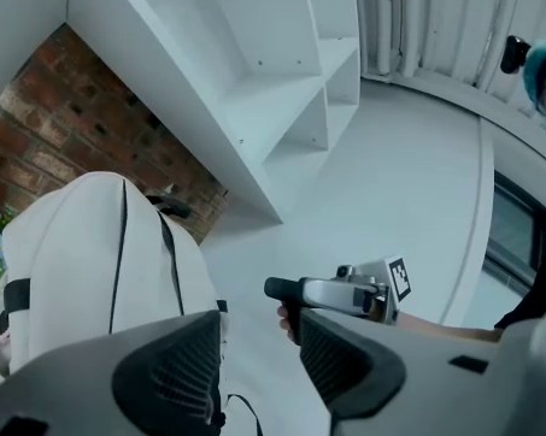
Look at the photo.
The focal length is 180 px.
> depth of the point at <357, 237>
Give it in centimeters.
It's roughly 78.8 cm from the lens.
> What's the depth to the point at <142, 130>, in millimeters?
The depth is 379 mm.
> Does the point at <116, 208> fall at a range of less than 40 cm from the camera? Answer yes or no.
yes
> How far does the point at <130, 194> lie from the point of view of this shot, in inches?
7.6 in, roughly.
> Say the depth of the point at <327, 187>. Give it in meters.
Close to 0.936 m.
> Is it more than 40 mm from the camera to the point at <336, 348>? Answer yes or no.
yes
